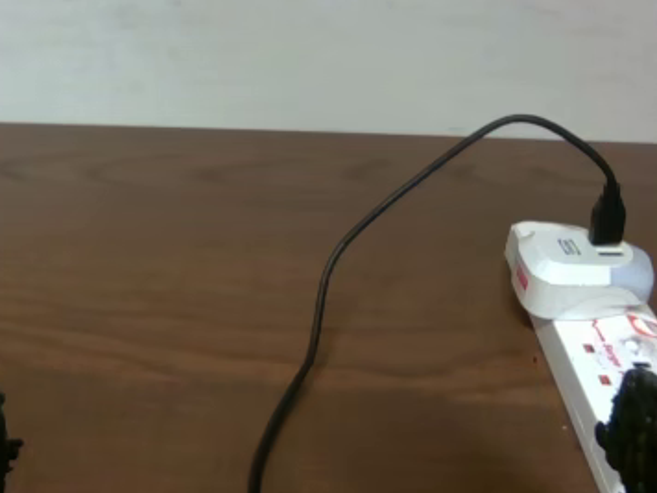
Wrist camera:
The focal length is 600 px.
**Straight-line distance, the spot at pixel <288, 418> to the spot at pixel <379, 222>? [inches]**
7.7

**Straight-line distance, the spot at pixel <211, 384> to the spot at pixel <440, 56>? [inches]**
14.7

**Straight-line distance, the spot at pixel <85, 392> to the spot at pixel <537, 440>? [inches]**
9.1

**what depth is the spot at pixel <537, 440> at
[inches]**
11.8

